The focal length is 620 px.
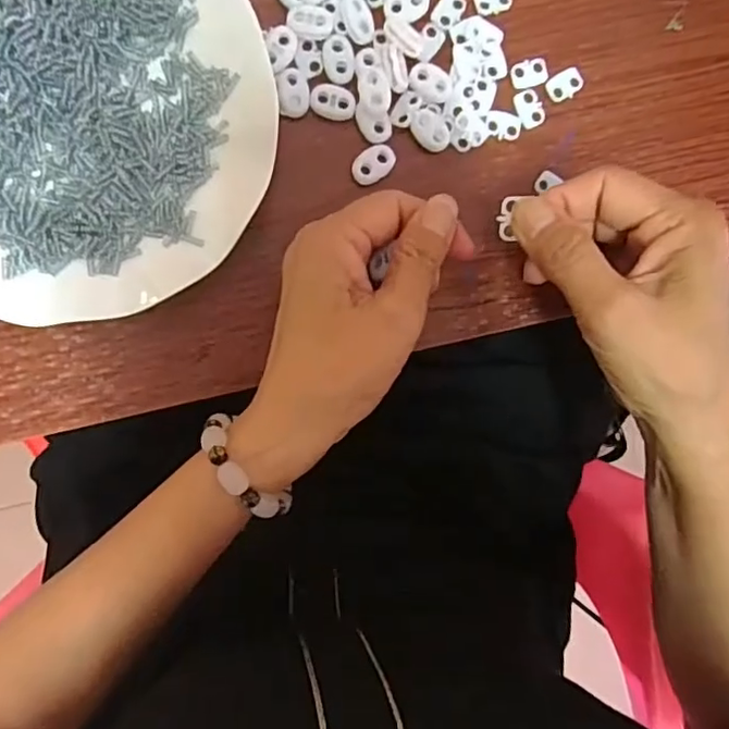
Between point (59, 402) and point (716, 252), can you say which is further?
point (59, 402)

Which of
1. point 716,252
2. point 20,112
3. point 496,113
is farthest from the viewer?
point 496,113

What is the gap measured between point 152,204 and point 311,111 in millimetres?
92

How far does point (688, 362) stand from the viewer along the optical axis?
0.803 ft

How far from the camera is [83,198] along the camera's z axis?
29.7 centimetres

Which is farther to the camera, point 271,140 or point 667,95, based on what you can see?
point 667,95

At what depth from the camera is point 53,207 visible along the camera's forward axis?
295 millimetres

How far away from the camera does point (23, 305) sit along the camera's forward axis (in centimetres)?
28.1

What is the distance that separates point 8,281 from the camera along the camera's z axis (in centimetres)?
28.4

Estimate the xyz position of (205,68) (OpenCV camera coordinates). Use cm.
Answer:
(-7.6, -14.0, 30.1)

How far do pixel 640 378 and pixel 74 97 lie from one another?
0.924 ft

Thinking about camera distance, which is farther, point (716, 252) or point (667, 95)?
point (667, 95)

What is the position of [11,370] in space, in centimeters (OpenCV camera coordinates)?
(-17.6, 0.3, 30.6)

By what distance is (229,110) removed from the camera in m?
0.30

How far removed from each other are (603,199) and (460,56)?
11.7cm

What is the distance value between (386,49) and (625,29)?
0.13 metres

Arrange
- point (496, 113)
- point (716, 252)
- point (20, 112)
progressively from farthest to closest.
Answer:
1. point (496, 113)
2. point (20, 112)
3. point (716, 252)

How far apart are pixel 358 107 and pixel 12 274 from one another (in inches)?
7.24

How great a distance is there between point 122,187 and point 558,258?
0.20 meters

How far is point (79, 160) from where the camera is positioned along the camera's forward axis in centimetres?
29.8

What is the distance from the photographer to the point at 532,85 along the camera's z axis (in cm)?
33.0

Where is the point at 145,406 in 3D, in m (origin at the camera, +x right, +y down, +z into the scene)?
(-0.111, 0.022, 0.312)

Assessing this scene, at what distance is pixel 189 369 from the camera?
0.32 meters
